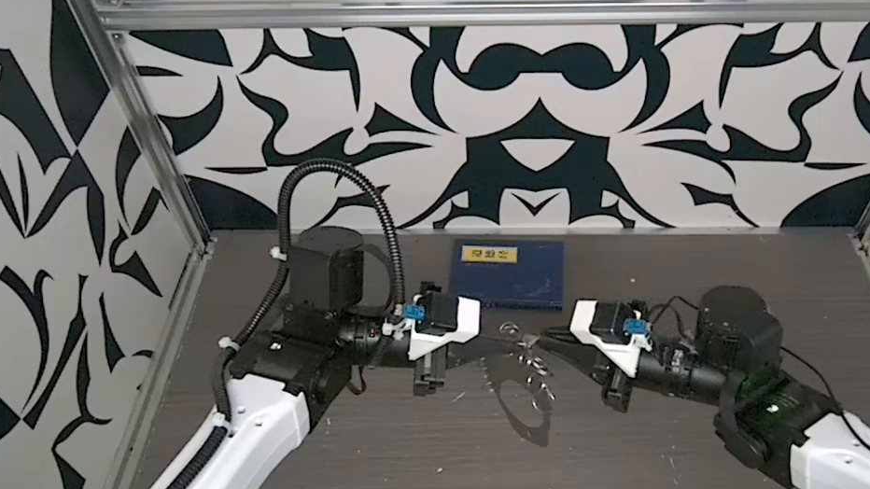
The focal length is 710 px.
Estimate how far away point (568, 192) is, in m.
1.22
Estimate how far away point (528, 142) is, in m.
1.14
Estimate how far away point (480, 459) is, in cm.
96.4
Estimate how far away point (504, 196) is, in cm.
122.2
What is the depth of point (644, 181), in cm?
119.6
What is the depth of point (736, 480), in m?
0.95
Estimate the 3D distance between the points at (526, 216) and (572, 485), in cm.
50.8
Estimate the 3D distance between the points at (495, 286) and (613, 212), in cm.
26.5
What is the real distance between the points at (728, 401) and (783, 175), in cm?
71.1
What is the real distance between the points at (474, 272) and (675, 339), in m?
0.55
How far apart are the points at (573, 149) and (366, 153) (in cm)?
33.5
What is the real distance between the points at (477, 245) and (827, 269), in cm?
60.2
